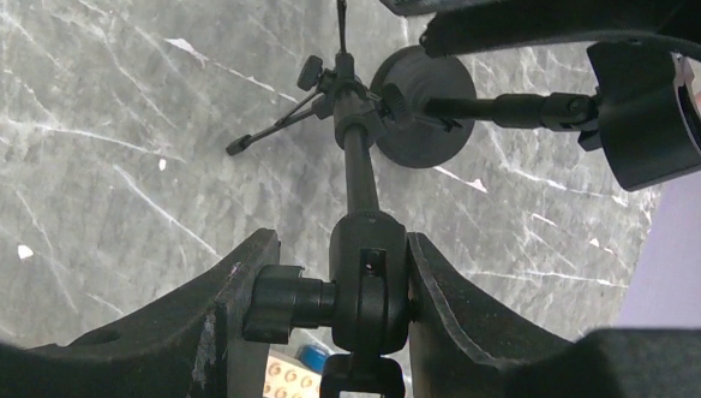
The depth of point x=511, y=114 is 35.6 centimetres.
